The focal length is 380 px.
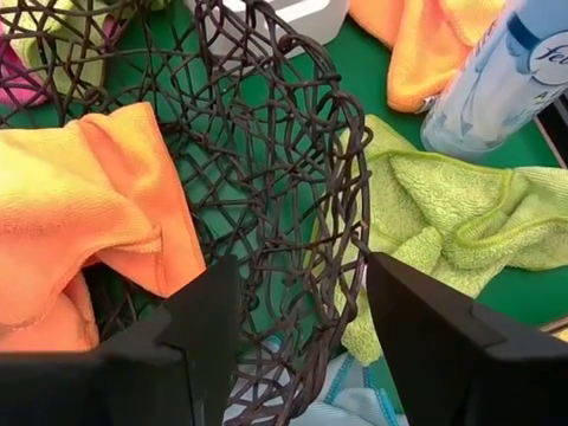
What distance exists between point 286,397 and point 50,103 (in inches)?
12.13

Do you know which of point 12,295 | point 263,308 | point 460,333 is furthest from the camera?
point 263,308

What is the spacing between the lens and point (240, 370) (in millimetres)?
246

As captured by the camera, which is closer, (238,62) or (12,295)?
(12,295)

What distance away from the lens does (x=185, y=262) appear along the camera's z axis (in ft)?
0.841

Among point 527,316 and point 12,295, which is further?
point 527,316

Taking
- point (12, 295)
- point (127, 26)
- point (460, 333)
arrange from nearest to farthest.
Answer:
point (460, 333) < point (12, 295) < point (127, 26)

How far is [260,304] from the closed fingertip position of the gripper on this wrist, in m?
0.176

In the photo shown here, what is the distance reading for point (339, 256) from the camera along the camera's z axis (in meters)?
0.198

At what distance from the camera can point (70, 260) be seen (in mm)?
202

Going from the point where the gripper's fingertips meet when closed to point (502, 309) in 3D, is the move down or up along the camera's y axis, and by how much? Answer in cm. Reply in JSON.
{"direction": "down", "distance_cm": 5.2}

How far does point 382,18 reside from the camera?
0.350 metres

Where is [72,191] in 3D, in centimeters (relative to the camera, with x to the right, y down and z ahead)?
(-11.1, -1.1, 19.6)

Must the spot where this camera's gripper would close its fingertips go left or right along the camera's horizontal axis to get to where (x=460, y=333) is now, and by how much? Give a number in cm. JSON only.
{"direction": "right", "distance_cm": 2.4}

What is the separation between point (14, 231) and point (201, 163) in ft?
0.524

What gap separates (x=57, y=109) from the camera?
0.963ft

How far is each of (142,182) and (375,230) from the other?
6.71 inches

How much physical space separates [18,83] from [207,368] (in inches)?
12.89

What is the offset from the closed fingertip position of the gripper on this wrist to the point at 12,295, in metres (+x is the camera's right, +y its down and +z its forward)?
(-0.134, 0.021, 0.066)

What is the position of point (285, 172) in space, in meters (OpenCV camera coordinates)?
(0.001, -0.032, 0.301)

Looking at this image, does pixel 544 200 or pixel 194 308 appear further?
pixel 544 200

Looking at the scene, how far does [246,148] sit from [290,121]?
0.048 meters

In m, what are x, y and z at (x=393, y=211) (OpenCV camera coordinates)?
(0.083, -0.001, 0.297)

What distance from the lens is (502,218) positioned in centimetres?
28.4

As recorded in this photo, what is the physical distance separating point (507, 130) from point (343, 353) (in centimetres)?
18.9

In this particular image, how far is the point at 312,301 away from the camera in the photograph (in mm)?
273

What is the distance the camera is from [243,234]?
29.3 cm
